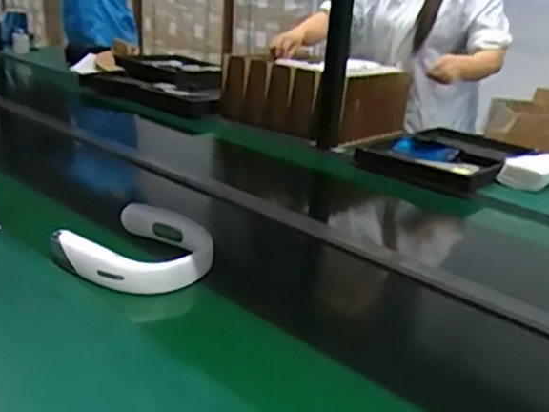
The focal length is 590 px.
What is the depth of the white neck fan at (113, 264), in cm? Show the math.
Edges: (51, 246), (213, 246)
True size ≈ 22.9 cm
Size in the image = 213 - 51 = 162 px
Distance from the camera = focal length × true size / size in the image = 590 × 22.9 / 162 = 83.4 cm
